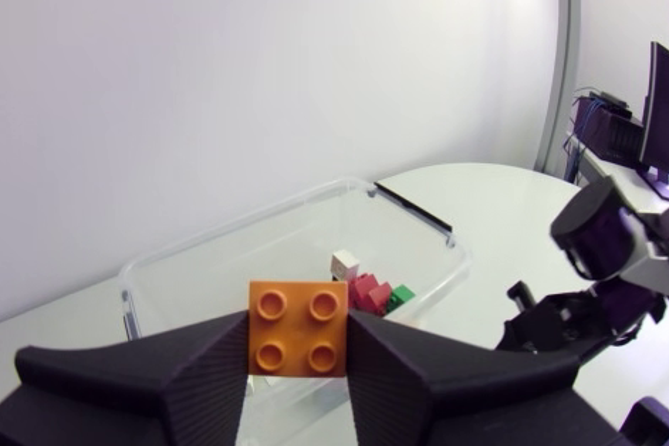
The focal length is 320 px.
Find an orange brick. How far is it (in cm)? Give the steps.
Location: (298, 330)
Endpoints: (297, 281), (297, 377)
Apparent span = 377 - 281 = 96 px
Physical span ≈ 3.0 cm
Distance = focal length · physical span / apparent span = 320 · 3.0 / 96 = 10.0 cm
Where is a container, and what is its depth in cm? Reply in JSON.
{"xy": [196, 246], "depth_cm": 30.2}
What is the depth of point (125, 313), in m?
0.241
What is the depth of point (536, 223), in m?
0.547
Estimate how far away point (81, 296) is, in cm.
48.6
